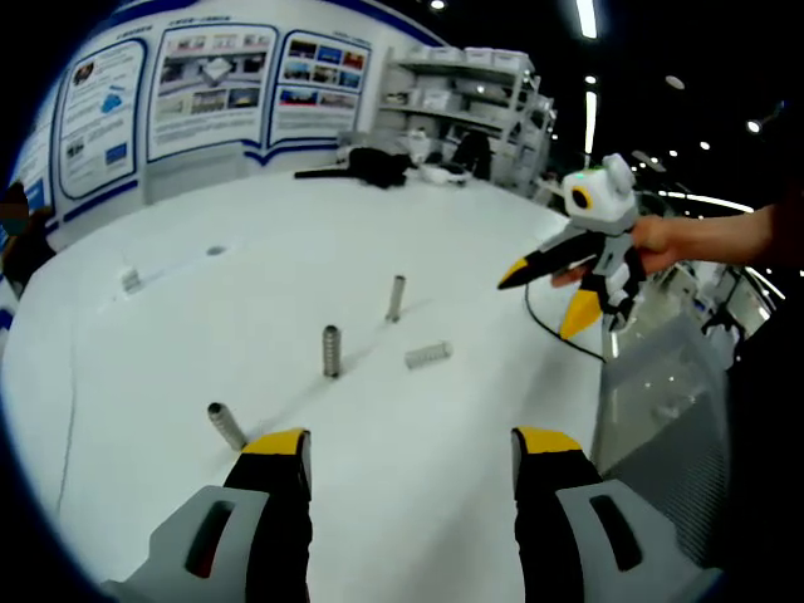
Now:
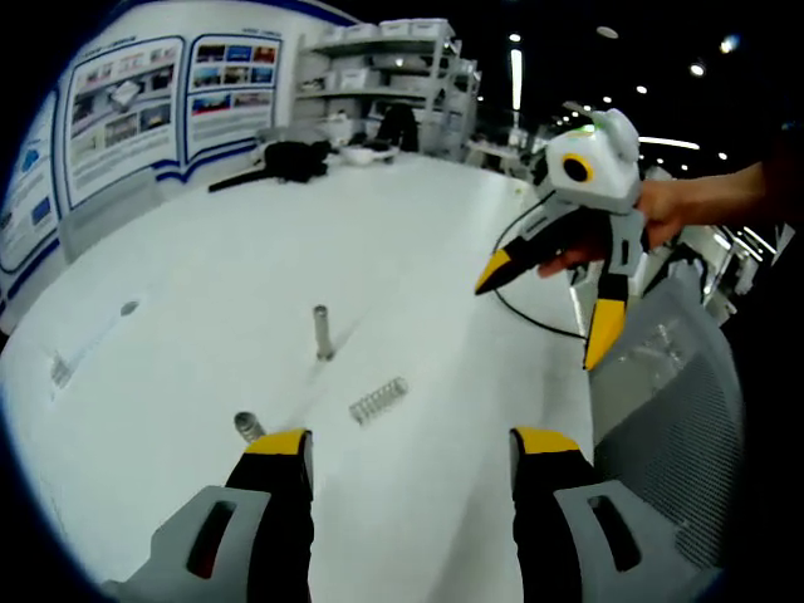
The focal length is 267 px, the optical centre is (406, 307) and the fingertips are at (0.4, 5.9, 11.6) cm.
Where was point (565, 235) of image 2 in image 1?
[575, 254]
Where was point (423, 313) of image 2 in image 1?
[470, 307]
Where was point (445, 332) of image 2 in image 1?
[484, 323]
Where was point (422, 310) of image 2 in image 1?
[470, 305]
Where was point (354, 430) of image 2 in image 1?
[404, 374]
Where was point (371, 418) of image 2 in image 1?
[418, 368]
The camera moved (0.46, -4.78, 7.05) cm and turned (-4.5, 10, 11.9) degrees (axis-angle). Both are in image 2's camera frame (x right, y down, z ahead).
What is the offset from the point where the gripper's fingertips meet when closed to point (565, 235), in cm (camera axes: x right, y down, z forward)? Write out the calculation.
Match in image 1: (575, 254)
Lens distortion: too large to triangulate
Estimated depth ~ 20.8 cm
Right of the camera ~ 14.7 cm
Down from the camera ~ -6.6 cm
Offset = (right, down, depth) - fingertips = (14.7, -6.6, 20.8) - (0.4, 5.9, 11.6) = (14.3, -12.5, 9.2) cm
Between the fingers? no
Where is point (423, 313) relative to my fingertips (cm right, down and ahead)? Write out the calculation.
Match in image 1: (470, 307)
Lens distortion: small
Corrected for the turn = (470, 307) rotated by (4.5, -10, -11.9) degrees = (419, 278)
Disparity in y = 278 - 313 = -35 px
Pixels from centre = 278 - 307 = -29 px
Depth = (focal length * move down - pixels from centre * move ahead) / disparity = (267 * (-4.78) - (-29) * 7.05) / (-35) = (-1276.26 - (-204.45)) / (-35) = -1071.81 / (-35) = 30.6 cm
Right of the camera = (x - centre x) * depth / focal length = (423 - 406) * 30.6 / 267 = 1.9 cm
Down from the camera = (y - centre y) * depth / focal length = (313 - 307) * 30.6 / 267 = 0.7 cm
Offset = (right, down, depth) - fingertips = (1.9, 0.7, 30.6) - (0.4, 5.9, 11.6) = (1.5, -5.2, 19.0) cm
Between the fingers? no
